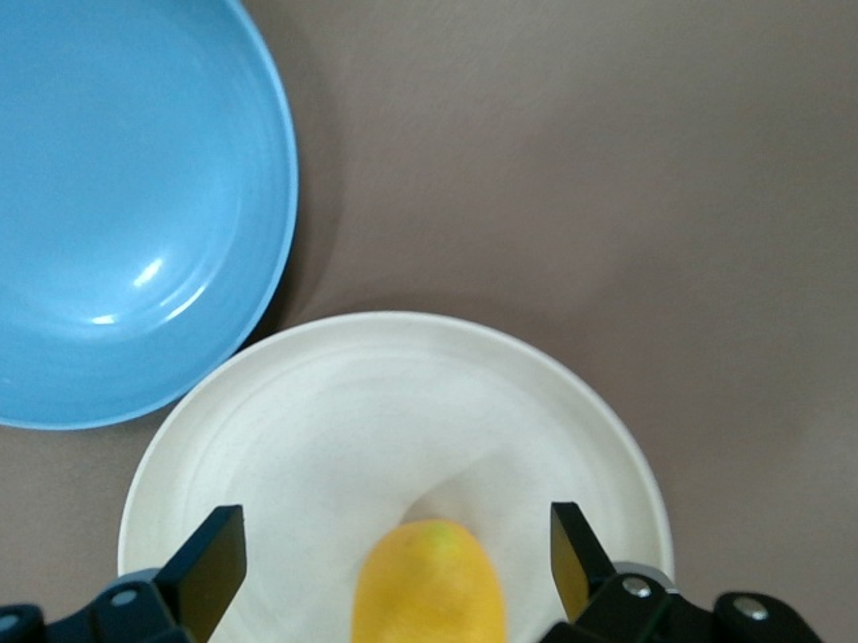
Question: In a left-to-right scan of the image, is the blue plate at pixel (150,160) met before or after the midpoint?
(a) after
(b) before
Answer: (b)

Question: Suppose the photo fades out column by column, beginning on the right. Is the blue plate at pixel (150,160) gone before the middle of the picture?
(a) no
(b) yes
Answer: (a)

